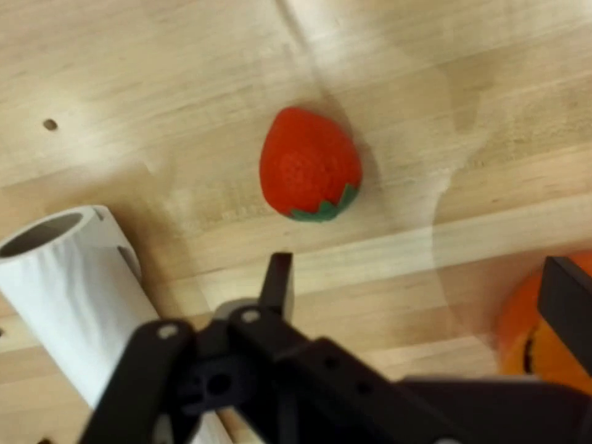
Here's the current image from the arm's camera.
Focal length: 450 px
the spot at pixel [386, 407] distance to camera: 8 cm
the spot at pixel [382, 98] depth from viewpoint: 20 cm
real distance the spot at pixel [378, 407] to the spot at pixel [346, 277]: 17 cm
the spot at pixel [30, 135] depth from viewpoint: 24 cm
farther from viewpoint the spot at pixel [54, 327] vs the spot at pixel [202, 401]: the spot at pixel [54, 327]
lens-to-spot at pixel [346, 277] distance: 25 cm
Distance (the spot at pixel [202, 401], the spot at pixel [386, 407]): 5 cm
